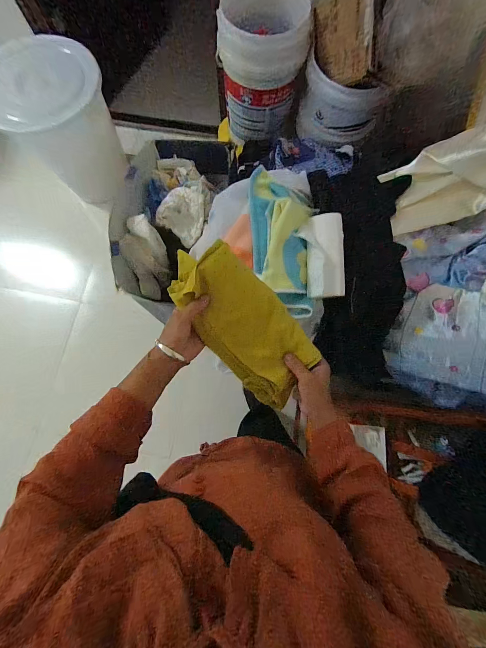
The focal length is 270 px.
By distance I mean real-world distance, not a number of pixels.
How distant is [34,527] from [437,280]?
79.6 cm

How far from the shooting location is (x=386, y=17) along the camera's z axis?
2.080ft

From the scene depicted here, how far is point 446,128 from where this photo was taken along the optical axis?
32.10 inches

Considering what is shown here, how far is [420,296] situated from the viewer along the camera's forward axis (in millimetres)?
628

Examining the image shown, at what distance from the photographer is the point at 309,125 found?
1.08m

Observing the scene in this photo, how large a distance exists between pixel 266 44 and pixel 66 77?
767 millimetres

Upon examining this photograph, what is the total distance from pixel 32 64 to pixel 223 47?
728 mm

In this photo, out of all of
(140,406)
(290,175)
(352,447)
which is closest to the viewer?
(140,406)

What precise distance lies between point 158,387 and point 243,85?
1122mm

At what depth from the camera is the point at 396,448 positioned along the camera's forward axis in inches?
34.49

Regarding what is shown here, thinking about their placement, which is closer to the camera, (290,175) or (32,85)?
(290,175)

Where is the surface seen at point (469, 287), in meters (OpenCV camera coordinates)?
(0.505, -0.082, 0.607)

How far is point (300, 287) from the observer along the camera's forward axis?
23.36 inches

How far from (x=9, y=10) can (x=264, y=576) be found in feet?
7.81

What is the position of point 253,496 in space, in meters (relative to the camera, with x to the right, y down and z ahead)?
(0.012, 0.190, 0.299)

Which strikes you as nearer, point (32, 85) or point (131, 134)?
point (32, 85)

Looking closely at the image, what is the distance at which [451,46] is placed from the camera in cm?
70.5

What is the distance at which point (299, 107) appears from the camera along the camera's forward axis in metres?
1.08

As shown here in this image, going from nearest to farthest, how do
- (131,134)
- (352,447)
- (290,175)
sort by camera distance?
(352,447)
(290,175)
(131,134)

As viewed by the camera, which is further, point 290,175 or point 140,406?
point 290,175

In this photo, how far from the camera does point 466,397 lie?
654 millimetres

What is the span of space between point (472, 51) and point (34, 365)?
1.94 m

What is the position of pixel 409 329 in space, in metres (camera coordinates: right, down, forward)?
(0.374, 0.013, 0.611)
